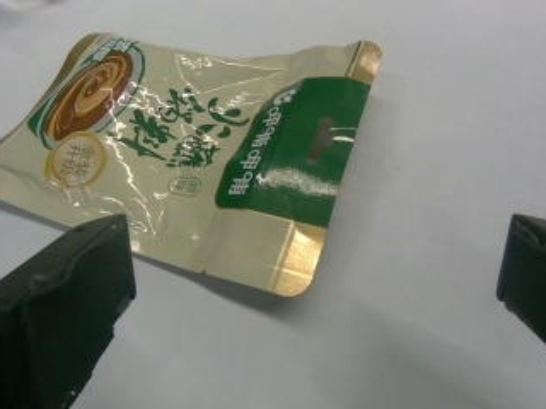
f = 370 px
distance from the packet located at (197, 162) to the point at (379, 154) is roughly 3.3 inches
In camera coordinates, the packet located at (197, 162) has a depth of 6.7 inches.
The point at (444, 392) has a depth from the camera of 4.7 inches.
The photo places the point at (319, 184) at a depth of 5.5 inches.
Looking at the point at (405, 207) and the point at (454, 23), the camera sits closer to the point at (405, 207).
